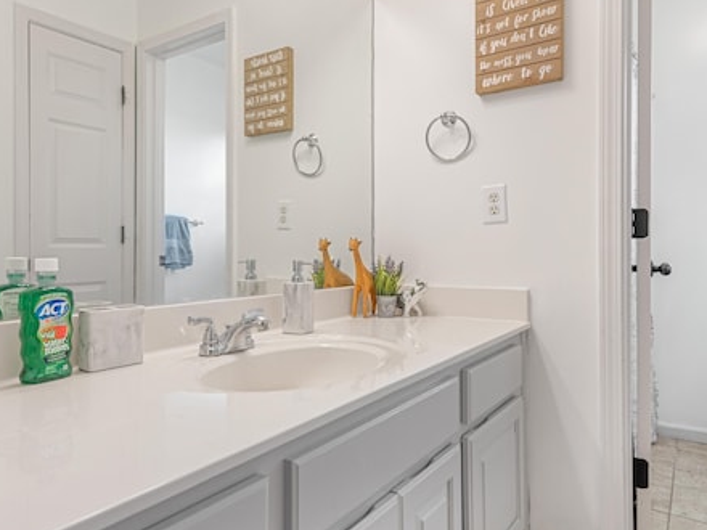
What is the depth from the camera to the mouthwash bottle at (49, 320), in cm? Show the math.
Edge pixels: (46, 258), (46, 382)
Real span across the line of sight ≈ 20.4 cm
Span in the image = 382 - 258 = 124 px
Focal length ≈ 520 px
Distance from the camera = focal length * real span / span in the image = 520 * 20.4 / 124 = 85.5 cm
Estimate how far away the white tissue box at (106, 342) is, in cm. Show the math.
Edge pixels: (110, 304), (110, 369)
Real span across the line of sight ≈ 12.0 cm
Span in the image = 369 - 304 = 65 px
Distance from the camera = focal length * real span / span in the image = 520 * 12.0 / 65 = 96.0 cm
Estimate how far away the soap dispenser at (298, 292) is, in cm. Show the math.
Edge pixels: (298, 260), (298, 334)
Real span across the line of sight ≈ 20.2 cm
Span in the image = 334 - 260 = 74 px
Distance from the camera = focal length * real span / span in the image = 520 * 20.2 / 74 = 141.9 cm
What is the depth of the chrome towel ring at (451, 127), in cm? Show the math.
Edge pixels: (449, 111), (449, 164)
Real span across the line of sight ≈ 17.1 cm
Span in the image = 164 - 111 = 53 px
Distance from the camera = focal length * real span / span in the image = 520 * 17.1 / 53 = 167.8 cm
